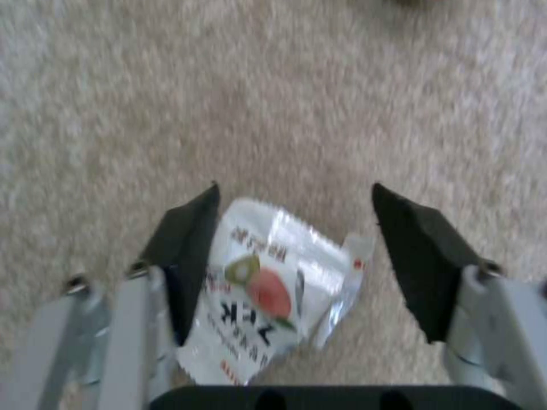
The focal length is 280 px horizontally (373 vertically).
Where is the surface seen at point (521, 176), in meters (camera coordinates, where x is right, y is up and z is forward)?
(0.137, 0.012, 0.150)

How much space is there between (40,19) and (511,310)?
0.212 meters

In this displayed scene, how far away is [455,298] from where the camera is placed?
0.260 ft

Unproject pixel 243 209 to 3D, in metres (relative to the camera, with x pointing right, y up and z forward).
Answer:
(-0.013, -0.001, 0.116)

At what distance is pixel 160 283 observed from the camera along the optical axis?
7.3cm

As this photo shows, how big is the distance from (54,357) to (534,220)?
210mm

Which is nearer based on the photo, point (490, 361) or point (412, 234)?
point (490, 361)

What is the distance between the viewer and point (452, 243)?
0.085 m

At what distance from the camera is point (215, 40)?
5.80 inches

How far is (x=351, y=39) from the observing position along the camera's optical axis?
0.500 feet

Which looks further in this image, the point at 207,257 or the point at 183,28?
the point at 183,28

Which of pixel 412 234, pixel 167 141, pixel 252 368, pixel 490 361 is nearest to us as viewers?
pixel 490 361

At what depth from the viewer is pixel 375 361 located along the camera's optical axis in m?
0.135

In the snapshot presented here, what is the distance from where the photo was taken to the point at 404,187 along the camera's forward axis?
0.146m

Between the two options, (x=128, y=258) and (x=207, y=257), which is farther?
(x=128, y=258)

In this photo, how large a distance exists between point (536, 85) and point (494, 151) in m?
0.041

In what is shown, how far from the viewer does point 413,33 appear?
15.5 centimetres

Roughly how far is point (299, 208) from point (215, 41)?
0.081m

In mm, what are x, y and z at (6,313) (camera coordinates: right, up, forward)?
(-123, -37, 125)

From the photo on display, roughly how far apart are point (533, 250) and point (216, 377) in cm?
17.0

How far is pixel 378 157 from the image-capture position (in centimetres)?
14.7

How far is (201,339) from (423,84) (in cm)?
15.2

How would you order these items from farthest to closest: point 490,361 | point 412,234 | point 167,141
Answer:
point 167,141 → point 412,234 → point 490,361
